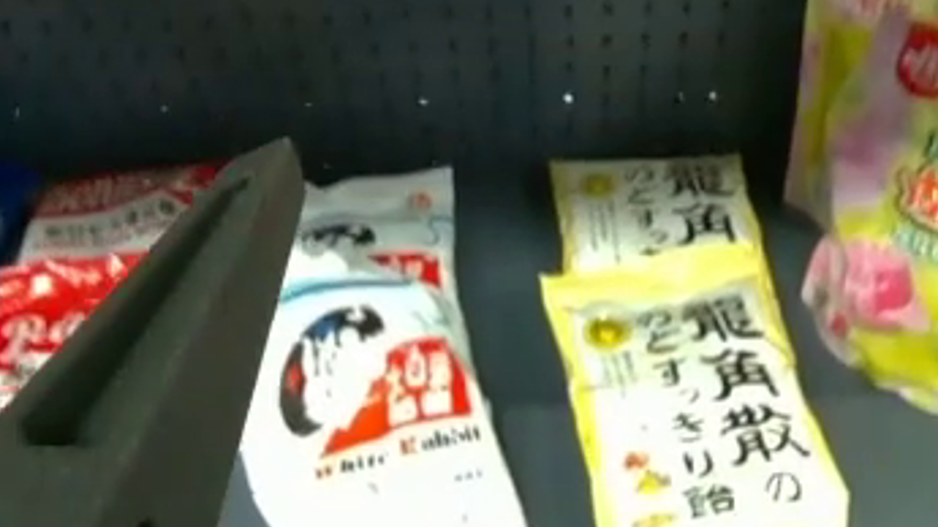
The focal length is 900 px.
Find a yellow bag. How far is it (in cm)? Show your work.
Location: (713, 474)
Edge pixels: (580, 438), (800, 390)
Apparent span = sqrt((800 - 580)^2 + (438 - 390)^2) = 225 px
Real span ≈ 11.3 cm
Distance = focal length * real span / apparent span = 900 * 11.3 / 225 = 45.2 cm
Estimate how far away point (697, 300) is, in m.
0.49
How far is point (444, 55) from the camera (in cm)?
51.6
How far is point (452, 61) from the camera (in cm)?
51.9
